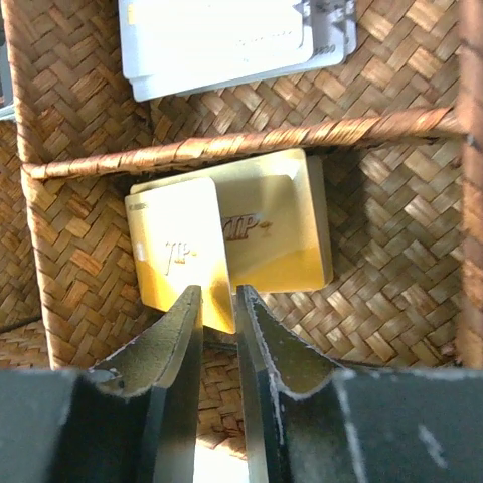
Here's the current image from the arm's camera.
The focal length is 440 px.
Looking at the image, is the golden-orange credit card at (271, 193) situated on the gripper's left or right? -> My answer: right.
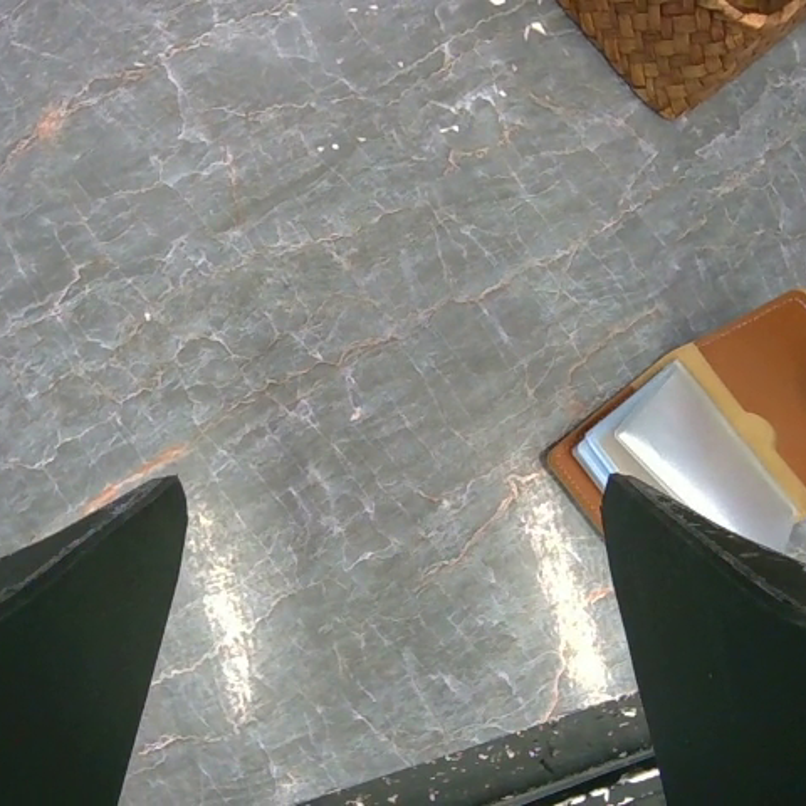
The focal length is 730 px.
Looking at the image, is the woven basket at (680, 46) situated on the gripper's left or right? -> My answer: right.
